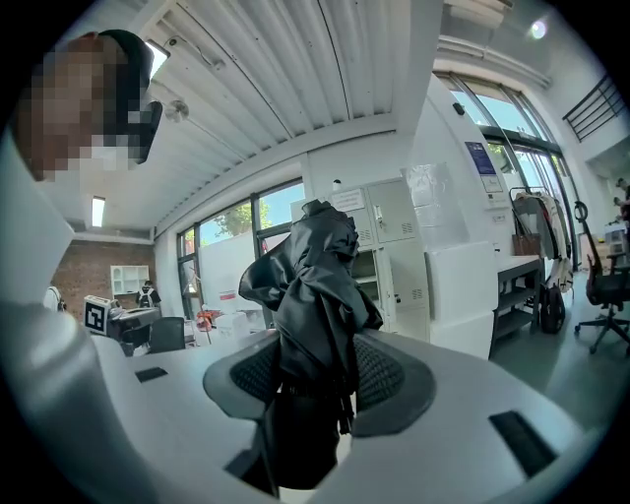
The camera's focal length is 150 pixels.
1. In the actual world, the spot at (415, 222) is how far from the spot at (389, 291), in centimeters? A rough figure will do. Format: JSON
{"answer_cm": 66}
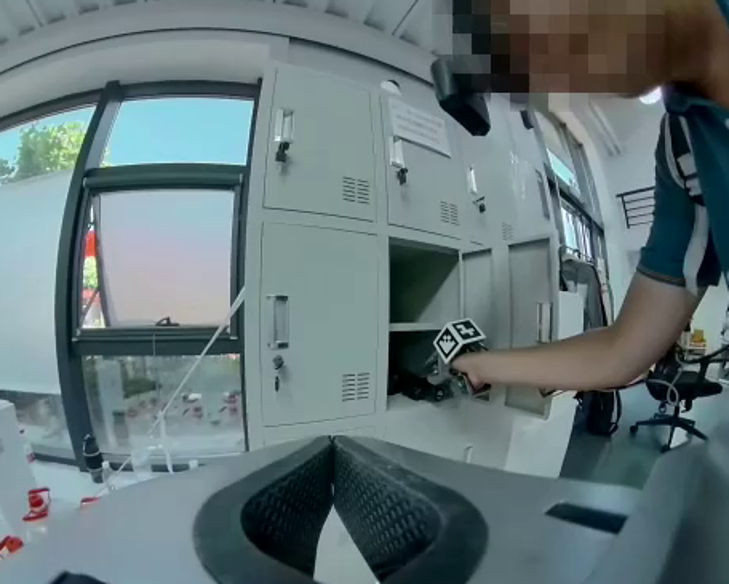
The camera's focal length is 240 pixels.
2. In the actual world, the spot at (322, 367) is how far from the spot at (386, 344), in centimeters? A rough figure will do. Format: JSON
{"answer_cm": 19}
